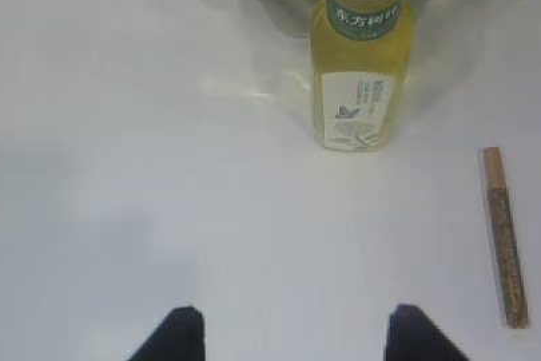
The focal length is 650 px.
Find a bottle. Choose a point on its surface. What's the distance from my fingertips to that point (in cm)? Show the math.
Where the fingertips would meet: at (294, 351), depth ≈ 12.0 cm
Bottle: at (364, 26), depth ≈ 35.3 cm
Forward = object depth − fingertip depth = 35.3 − 12.0 = 23.3 cm
Right of the fingertips ≈ 4.2 cm
Down from the fingertips ≈ -11.3 cm
Total distance = √(forward² + right² + down²) = √(23.3² + 4.2² + (-11.3)²) = 26.2 cm
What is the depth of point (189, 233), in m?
0.482
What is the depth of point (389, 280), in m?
0.462
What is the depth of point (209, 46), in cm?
53.6
